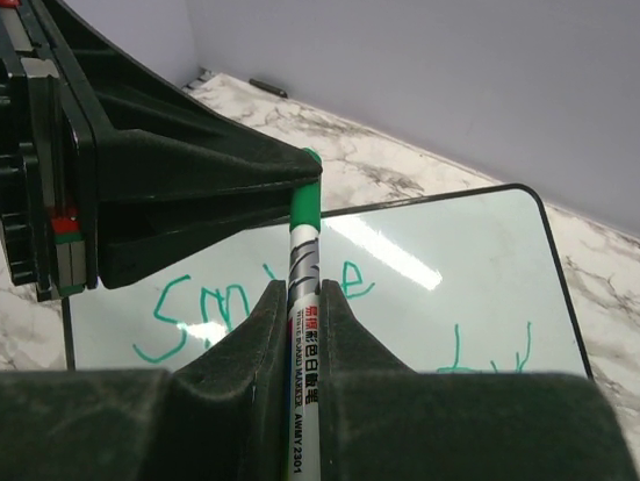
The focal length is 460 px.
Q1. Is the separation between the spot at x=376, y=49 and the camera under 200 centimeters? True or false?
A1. True

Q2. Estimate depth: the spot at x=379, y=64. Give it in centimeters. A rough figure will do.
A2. 65 centimeters

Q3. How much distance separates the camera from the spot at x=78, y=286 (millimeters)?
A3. 143 millimeters

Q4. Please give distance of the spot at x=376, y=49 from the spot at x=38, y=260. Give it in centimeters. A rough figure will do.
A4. 60 centimeters

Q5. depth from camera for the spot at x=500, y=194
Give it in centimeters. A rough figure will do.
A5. 42 centimeters

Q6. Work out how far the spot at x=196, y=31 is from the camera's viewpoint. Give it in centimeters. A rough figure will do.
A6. 80 centimeters

